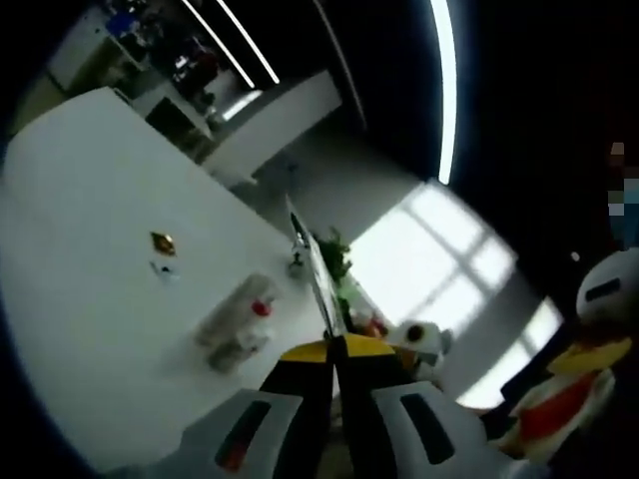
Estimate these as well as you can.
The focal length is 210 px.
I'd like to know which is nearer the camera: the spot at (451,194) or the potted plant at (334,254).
Should be the potted plant at (334,254).
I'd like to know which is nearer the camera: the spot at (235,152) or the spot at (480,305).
Should be the spot at (480,305).
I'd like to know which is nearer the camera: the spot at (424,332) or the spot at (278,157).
Should be the spot at (424,332).
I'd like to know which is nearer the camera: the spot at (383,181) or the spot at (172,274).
Should be the spot at (172,274).
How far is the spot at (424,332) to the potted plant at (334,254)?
Roughly 0.89 meters in a straight line.
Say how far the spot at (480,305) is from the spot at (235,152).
About 3.76 meters, straight-line.
